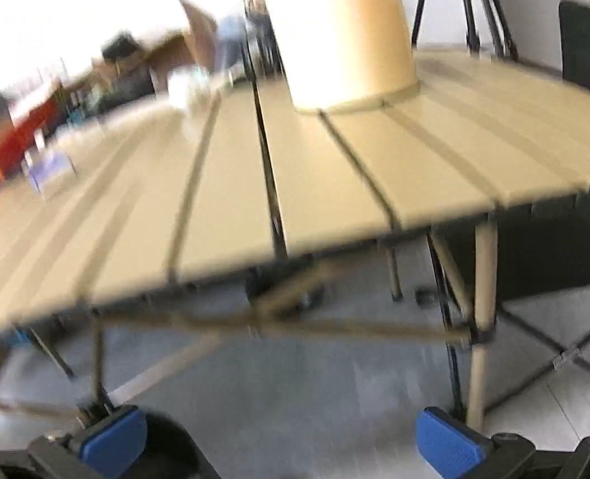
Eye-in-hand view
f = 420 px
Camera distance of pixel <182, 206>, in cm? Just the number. 28.9
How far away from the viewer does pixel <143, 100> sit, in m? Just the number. 0.734
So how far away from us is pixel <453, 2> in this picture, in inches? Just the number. 45.2
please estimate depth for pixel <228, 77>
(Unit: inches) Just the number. 28.3
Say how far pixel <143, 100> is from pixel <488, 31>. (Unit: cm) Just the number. 114.7
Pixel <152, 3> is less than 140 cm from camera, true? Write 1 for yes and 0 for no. 1
